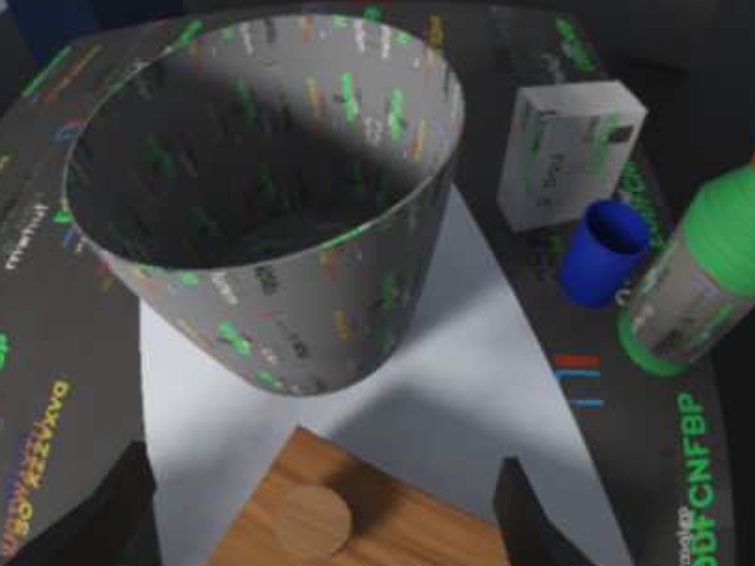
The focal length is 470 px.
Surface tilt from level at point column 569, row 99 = 0°
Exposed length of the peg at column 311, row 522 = 0.5 in
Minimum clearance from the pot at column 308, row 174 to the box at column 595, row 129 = 2.4 in
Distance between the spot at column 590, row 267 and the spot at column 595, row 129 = 2.9 in
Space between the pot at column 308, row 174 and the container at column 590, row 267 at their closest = 3.1 in
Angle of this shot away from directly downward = 33°
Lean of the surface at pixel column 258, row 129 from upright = 6°
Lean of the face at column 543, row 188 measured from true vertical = 0°
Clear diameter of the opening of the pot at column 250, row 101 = 5.8 in
